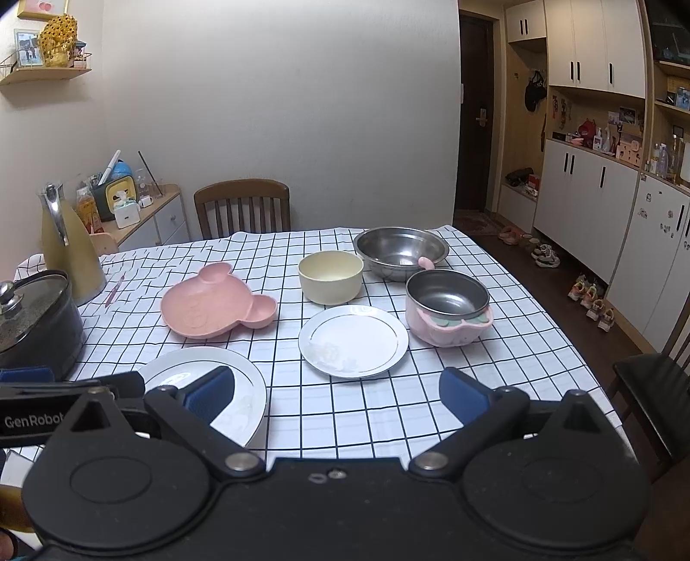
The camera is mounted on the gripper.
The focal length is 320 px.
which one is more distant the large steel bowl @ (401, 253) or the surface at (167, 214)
The surface at (167, 214).
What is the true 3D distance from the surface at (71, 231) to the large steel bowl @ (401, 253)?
735 millimeters.
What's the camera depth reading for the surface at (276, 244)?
765 millimeters.
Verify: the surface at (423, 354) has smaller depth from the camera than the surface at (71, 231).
Yes.
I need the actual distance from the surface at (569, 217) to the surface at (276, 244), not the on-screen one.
2242 millimeters.
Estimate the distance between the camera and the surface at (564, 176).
1863 millimeters.
